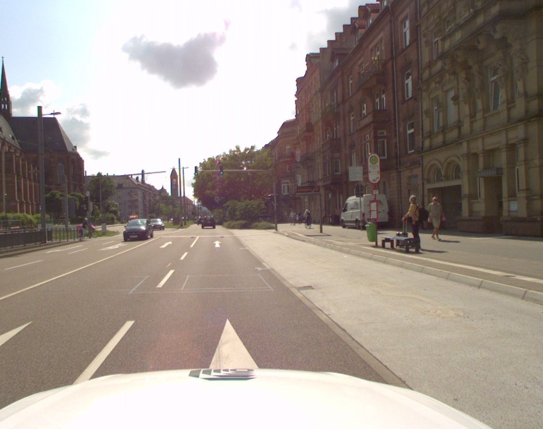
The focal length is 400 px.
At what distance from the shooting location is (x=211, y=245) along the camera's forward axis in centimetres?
2160

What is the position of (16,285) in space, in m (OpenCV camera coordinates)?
(-6.09, 1.67, 8.67)

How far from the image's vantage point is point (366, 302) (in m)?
6.89

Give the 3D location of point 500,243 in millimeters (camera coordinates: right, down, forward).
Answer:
(8055, 1037, 15722)

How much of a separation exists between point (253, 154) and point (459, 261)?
233 feet

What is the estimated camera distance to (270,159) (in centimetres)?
8082

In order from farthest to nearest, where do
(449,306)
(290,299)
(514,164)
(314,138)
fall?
1. (314,138)
2. (514,164)
3. (290,299)
4. (449,306)

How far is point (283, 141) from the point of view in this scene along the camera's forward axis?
75.8 metres

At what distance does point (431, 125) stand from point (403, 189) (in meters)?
5.19

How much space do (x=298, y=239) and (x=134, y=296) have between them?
52.4 feet

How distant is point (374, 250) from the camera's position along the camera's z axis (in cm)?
1382

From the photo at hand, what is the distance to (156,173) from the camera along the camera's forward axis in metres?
34.3

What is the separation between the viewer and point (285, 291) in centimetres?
824

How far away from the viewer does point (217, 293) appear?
7.89 m

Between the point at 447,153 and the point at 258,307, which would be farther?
the point at 447,153

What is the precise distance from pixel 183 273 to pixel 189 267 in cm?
131

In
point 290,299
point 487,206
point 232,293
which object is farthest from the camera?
point 487,206

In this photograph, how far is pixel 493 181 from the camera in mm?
20768

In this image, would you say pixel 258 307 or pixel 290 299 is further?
pixel 290 299

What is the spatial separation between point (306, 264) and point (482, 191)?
13.0 m

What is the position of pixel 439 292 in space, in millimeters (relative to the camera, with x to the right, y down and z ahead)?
(2835, 1350, 7410)

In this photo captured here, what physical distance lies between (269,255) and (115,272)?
646 cm
